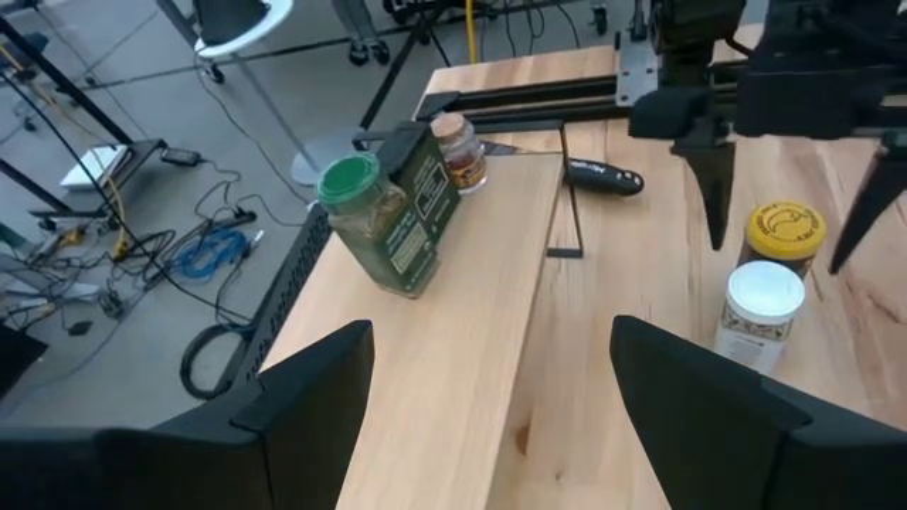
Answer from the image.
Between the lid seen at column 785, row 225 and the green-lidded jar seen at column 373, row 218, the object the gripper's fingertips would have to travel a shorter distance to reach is the green-lidded jar.
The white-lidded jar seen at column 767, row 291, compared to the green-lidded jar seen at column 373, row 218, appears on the right side in the image.
